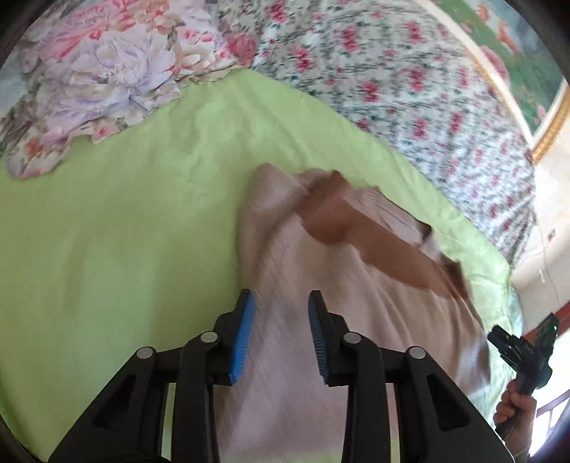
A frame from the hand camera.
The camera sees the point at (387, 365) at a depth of 2.6 in.
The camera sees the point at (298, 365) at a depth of 5.2 in.
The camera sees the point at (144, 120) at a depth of 8.7 in.
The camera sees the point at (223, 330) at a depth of 3.4 in.
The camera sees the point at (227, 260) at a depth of 7.1 in.
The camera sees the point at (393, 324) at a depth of 7.2 in.
